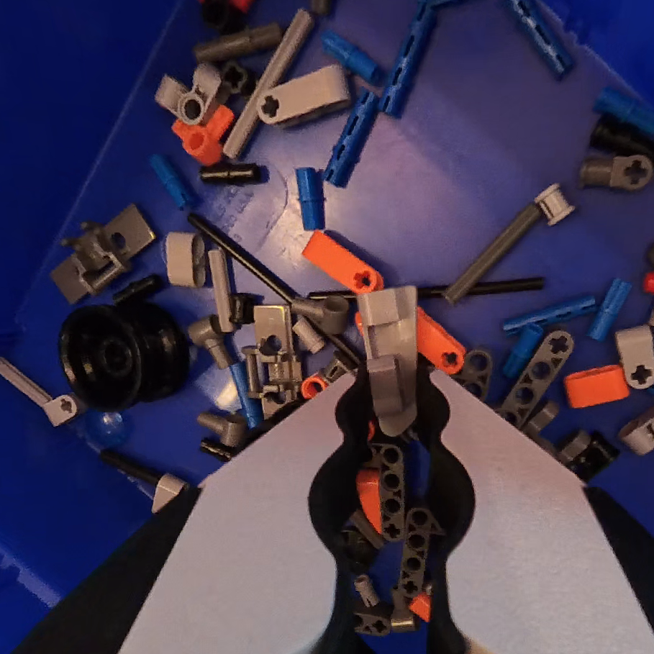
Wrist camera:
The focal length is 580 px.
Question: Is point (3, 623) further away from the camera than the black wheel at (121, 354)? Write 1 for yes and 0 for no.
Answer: 0

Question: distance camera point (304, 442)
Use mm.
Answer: 104 millimeters.

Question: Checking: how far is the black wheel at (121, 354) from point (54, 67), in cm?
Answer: 7.1 centimeters.

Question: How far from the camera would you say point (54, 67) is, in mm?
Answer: 160 millimeters.

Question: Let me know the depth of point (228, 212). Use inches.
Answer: 7.0 inches.

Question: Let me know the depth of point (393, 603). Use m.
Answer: 0.177 meters.

